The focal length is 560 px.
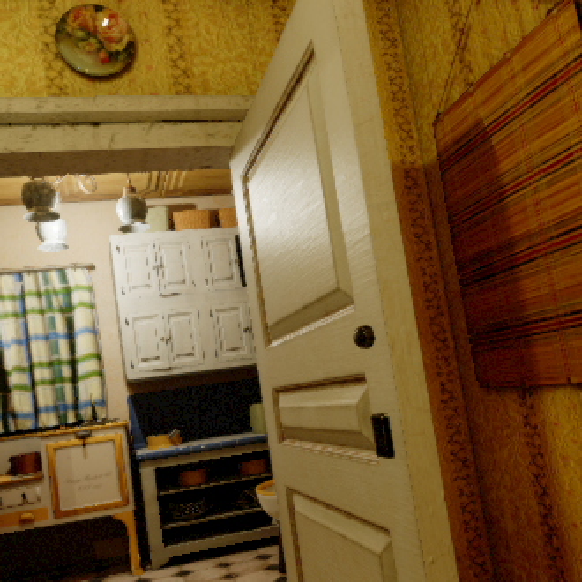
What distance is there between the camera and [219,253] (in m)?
4.49

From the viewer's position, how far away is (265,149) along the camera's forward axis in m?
1.98

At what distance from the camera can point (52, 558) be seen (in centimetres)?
405

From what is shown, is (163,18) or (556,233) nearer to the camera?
(556,233)

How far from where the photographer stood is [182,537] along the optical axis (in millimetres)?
4034

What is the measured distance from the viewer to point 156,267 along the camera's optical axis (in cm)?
431

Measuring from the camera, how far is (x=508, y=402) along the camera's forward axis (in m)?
2.19

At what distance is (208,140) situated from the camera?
2300 mm

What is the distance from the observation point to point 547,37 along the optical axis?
6.23 feet

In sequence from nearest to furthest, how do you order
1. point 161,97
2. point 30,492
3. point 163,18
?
point 161,97 → point 163,18 → point 30,492

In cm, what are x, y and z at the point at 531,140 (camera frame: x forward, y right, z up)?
(198, 77, 48)

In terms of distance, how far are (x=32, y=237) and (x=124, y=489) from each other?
2212mm

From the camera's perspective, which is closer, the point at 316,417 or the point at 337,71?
the point at 337,71

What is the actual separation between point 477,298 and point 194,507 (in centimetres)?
273

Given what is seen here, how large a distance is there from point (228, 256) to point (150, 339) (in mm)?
908

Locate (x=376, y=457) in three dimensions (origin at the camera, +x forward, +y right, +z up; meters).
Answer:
(1.35, 0.20, -0.41)

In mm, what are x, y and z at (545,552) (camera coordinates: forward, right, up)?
(2039, 912, -954)

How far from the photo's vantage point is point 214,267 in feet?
14.6

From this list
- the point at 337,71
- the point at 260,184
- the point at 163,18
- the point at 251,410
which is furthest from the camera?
the point at 251,410

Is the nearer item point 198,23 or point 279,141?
point 279,141

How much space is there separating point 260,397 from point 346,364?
11.4 feet

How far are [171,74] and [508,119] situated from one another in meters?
1.29

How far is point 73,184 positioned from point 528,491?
12.3ft
